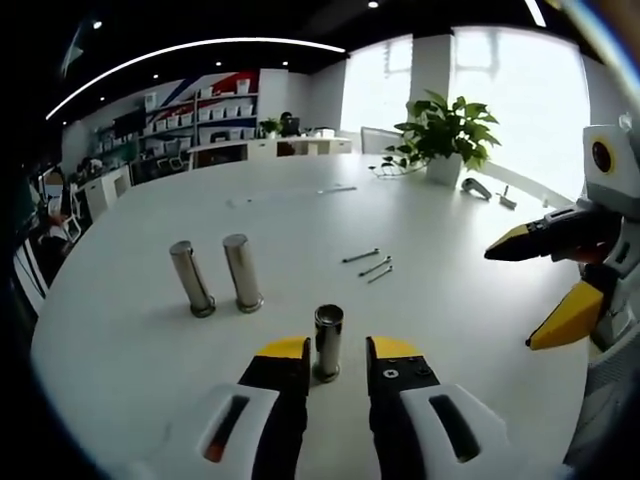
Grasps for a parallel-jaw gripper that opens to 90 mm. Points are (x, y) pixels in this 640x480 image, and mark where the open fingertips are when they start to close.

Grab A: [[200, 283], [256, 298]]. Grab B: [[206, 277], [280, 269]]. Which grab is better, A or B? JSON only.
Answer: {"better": "B", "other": "slips"}

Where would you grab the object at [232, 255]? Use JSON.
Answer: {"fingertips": [[219, 273], [267, 273]]}

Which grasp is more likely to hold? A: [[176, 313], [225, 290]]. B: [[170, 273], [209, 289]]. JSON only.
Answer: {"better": "B", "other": "misses"}

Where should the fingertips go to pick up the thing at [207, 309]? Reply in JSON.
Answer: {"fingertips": [[170, 287], [212, 269]]}

